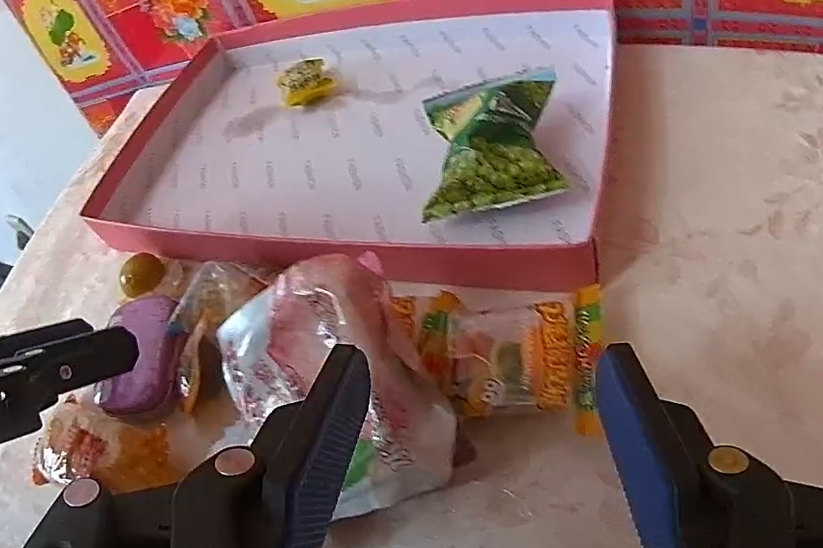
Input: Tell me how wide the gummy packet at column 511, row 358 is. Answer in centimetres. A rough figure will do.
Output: 4 cm
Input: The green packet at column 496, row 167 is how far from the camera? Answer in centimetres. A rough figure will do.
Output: 21 cm
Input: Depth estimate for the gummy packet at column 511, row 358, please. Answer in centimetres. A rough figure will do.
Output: 16 cm
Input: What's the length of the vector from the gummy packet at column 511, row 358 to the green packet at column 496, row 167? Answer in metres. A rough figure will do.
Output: 0.08 m
